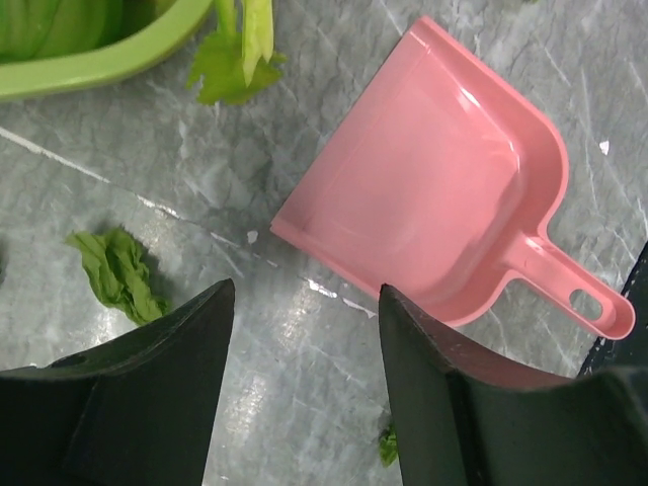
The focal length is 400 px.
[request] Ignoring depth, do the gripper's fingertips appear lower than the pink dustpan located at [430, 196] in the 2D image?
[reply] Yes
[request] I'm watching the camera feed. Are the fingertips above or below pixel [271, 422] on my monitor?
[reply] Above
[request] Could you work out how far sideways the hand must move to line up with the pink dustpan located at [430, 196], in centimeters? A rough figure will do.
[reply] 7cm right
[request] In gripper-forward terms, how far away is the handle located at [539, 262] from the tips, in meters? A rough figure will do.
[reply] About 0.06m
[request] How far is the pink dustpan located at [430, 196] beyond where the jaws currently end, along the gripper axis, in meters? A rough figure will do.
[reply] About 0.09m
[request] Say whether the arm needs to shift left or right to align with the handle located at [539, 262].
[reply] Right
